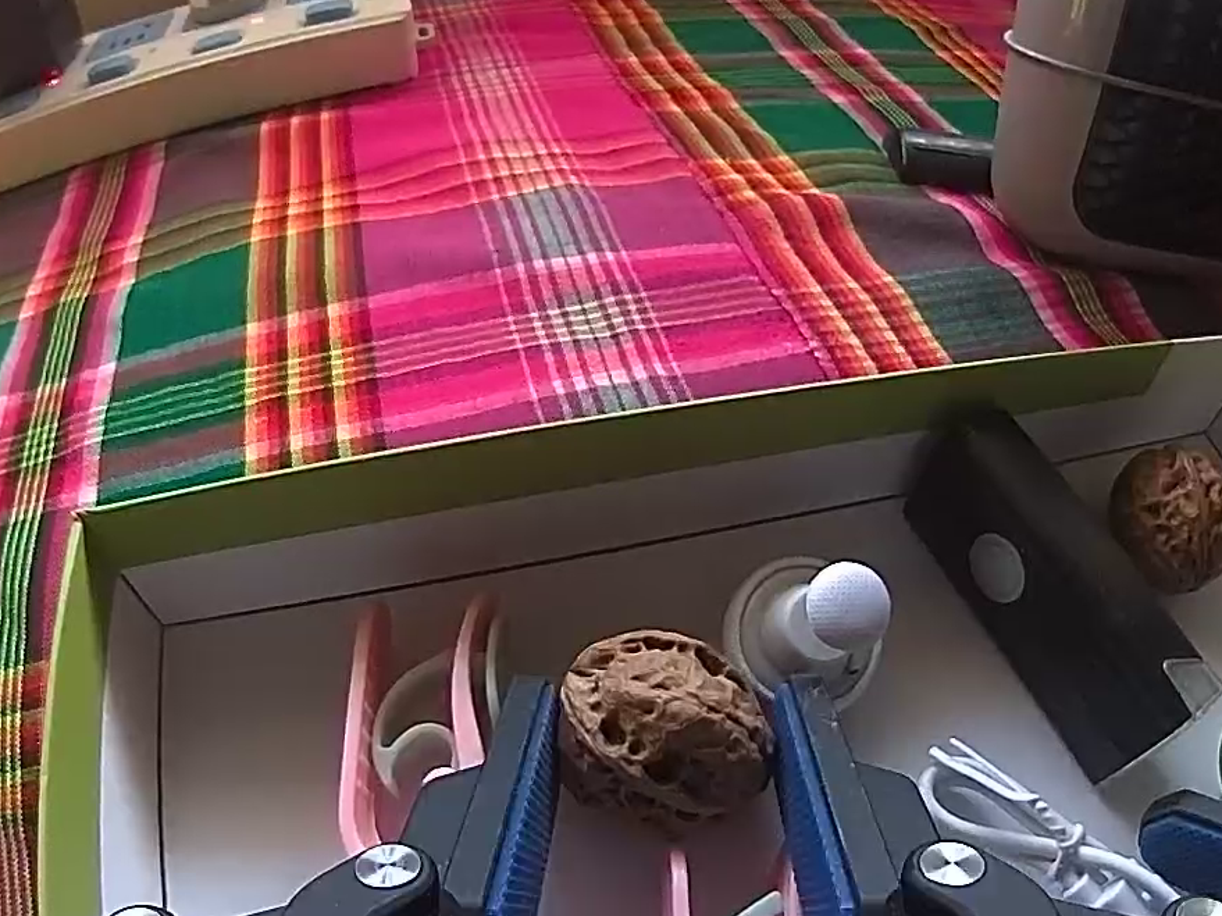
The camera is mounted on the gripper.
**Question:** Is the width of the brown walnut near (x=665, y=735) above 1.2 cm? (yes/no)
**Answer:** yes

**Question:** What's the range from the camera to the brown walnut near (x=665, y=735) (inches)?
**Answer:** around 4.1 in

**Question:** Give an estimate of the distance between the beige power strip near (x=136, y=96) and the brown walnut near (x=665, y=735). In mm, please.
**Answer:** around 270 mm

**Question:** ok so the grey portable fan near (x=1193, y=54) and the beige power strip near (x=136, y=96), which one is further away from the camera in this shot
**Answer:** the beige power strip

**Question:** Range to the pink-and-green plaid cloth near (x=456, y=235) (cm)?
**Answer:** around 20.8 cm

